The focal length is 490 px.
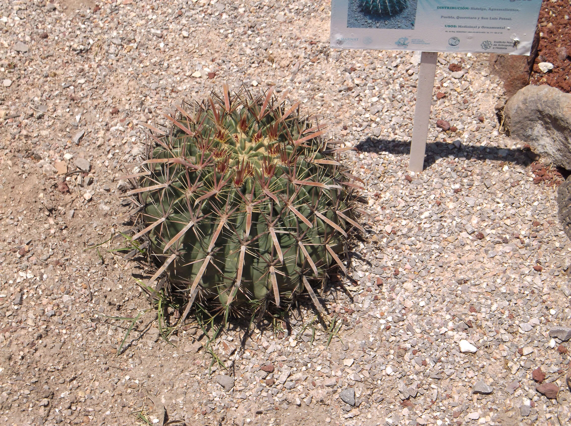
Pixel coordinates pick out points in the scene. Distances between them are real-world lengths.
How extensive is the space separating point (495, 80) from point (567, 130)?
2.53 ft

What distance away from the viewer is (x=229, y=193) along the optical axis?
2414mm

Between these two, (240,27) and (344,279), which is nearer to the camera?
(344,279)

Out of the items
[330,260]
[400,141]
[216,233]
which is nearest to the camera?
[216,233]

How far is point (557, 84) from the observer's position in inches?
150

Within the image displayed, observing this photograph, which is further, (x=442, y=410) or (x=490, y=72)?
(x=490, y=72)

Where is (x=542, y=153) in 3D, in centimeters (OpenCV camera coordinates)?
(187, -44, 361)

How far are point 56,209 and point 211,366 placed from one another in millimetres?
1495

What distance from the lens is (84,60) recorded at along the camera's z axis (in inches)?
157

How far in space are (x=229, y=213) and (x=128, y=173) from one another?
53.9 inches

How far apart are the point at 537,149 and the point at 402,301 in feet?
5.25

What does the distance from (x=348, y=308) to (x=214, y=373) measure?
0.89 m

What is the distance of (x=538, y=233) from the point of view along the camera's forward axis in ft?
10.9

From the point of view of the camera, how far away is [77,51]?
402cm

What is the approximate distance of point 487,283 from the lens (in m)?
3.12

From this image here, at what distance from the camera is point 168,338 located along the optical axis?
294 cm

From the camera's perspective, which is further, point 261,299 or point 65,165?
point 65,165

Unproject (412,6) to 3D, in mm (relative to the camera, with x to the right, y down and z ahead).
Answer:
(763, -1240, 2961)

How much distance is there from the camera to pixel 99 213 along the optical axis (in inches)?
132

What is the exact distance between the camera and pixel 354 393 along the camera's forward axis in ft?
9.09

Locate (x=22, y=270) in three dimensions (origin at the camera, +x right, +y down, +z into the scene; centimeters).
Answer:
(-160, 35, 300)

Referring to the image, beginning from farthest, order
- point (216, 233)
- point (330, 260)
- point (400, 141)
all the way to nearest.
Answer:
1. point (400, 141)
2. point (330, 260)
3. point (216, 233)

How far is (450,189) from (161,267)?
6.76ft
